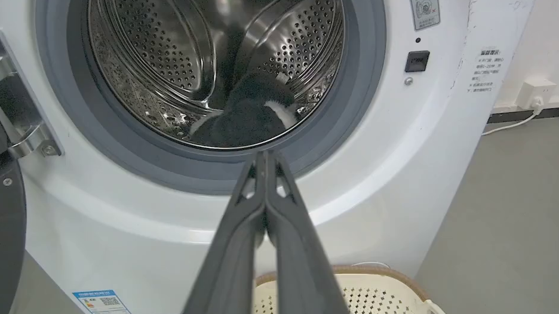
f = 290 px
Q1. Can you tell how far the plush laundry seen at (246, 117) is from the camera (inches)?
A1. ~20.5 inches

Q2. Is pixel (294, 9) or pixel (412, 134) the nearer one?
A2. Pixel (412, 134)

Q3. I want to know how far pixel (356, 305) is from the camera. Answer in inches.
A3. ~20.5 inches

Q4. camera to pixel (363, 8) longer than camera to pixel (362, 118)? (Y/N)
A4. N

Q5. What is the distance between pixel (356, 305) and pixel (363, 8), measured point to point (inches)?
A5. ~18.8 inches

